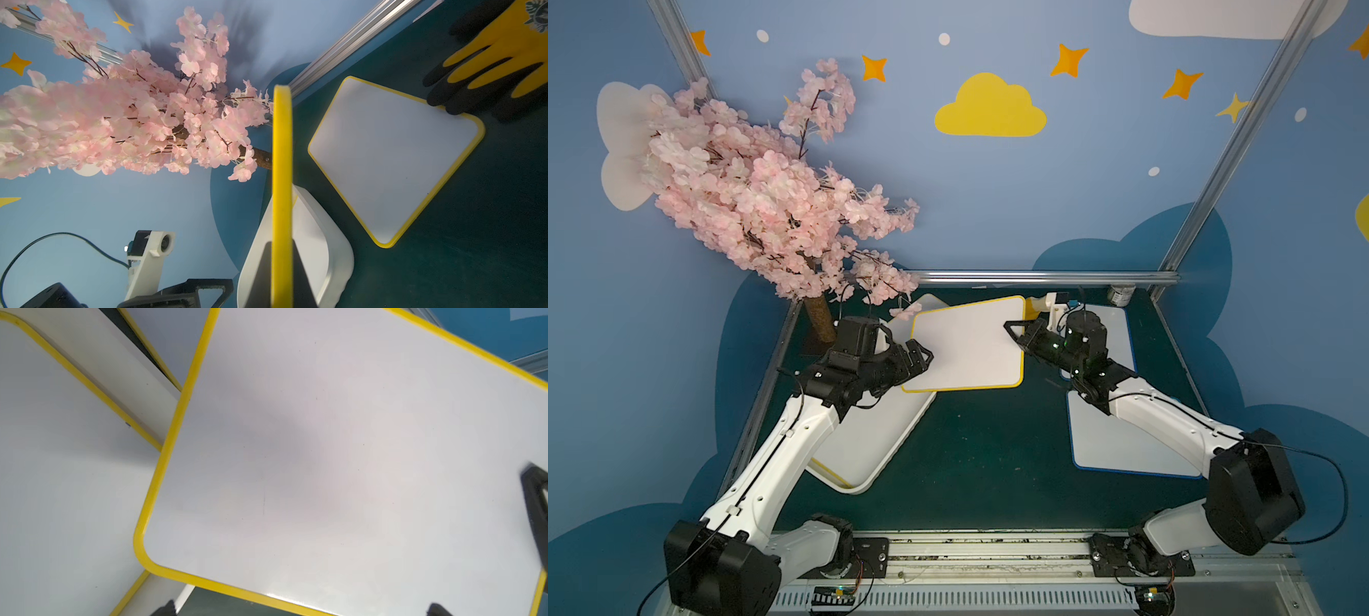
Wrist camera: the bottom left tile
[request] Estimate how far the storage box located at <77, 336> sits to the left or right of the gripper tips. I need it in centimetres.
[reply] 17.0 centimetres left
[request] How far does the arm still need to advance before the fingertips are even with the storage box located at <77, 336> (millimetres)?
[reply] ~151 millimetres
